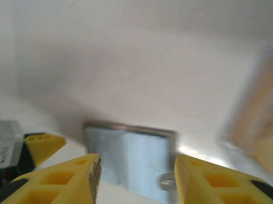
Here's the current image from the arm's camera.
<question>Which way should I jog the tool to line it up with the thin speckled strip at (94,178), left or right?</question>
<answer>Left</answer>
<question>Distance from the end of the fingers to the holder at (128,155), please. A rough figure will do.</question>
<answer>0.15 meters</answer>
